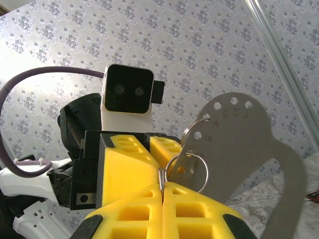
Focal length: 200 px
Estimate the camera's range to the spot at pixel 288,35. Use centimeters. Approx. 65.3 centimeters.
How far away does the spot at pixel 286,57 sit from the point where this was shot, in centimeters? Approx. 69.4 centimeters.
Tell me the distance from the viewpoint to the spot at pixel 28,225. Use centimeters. Approx. 38.2 centimeters.
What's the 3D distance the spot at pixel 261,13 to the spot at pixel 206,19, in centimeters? Approx. 19.6 centimeters.
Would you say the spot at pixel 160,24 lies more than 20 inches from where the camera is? Yes.
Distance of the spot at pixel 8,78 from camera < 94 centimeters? Yes.
